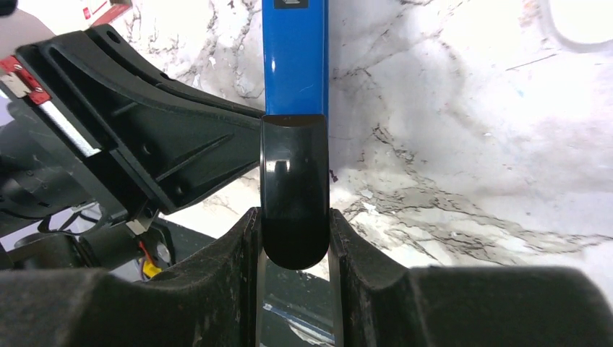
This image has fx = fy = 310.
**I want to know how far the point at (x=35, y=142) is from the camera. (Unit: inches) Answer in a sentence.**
The point at (x=35, y=142) has a depth from the camera of 6.0 inches.

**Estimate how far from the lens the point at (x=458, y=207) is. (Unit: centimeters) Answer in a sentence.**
In camera coordinates, the point at (x=458, y=207) has a depth of 17.1 centimeters.

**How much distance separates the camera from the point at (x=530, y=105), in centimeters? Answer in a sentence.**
Seen from the camera, the point at (x=530, y=105) lies at a depth of 13.7 centimeters.

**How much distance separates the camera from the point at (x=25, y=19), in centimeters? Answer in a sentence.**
Looking through the camera, the point at (x=25, y=19) is about 15.0 centimeters away.

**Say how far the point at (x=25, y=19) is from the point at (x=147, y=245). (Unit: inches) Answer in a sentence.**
In the real scene, the point at (x=25, y=19) and the point at (x=147, y=245) are separated by 13.8 inches, point to point.

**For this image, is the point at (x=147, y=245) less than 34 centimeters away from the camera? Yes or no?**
No.

